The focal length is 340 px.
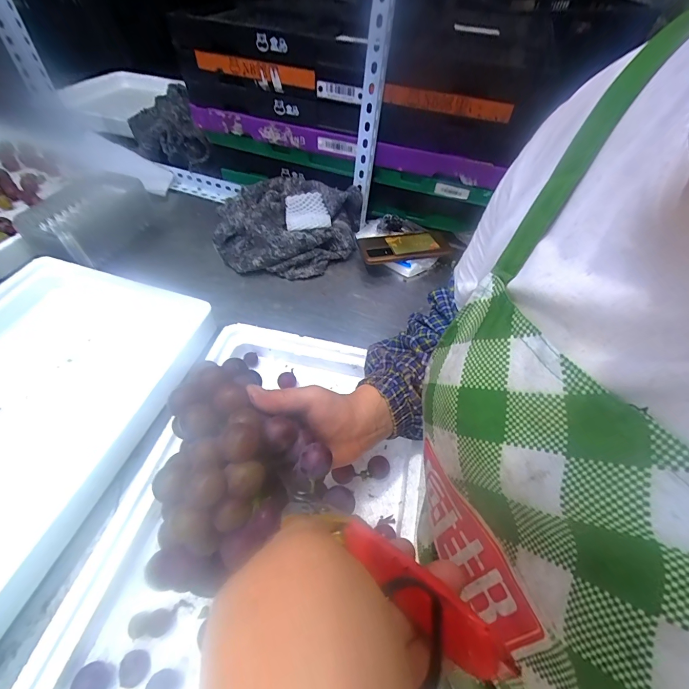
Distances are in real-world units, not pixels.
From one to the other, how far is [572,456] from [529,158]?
18.8 centimetres

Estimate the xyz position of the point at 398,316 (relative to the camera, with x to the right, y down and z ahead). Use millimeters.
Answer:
(89, -47, 561)

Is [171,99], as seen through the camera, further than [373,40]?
Yes

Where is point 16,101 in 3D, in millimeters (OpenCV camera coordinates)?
(-821, -607, 845)

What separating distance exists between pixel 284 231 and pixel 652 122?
0.51 m

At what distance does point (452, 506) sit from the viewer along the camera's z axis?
229 millimetres

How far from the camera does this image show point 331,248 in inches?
23.98

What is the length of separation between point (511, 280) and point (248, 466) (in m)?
0.20

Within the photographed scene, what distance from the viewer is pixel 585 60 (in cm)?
125.8

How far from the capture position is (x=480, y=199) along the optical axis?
0.57m

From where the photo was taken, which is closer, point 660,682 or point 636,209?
point 660,682

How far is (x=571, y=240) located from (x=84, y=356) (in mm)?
570

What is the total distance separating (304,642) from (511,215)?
0.25 meters

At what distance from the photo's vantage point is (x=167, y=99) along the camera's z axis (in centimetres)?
70.2

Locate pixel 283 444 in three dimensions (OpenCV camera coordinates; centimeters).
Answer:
(-4.3, 7.1, 24.1)

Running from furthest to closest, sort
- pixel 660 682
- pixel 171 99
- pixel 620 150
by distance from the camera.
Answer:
pixel 171 99, pixel 620 150, pixel 660 682

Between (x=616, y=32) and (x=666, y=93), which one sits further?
(x=616, y=32)

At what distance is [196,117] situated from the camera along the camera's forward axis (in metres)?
0.62

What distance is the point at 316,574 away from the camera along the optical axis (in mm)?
92

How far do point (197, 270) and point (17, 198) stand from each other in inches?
15.13

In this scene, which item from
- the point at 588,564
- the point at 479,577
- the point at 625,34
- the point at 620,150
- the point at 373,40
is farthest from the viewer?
the point at 625,34

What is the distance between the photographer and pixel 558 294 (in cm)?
17.8

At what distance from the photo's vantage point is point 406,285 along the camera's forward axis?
0.60 m
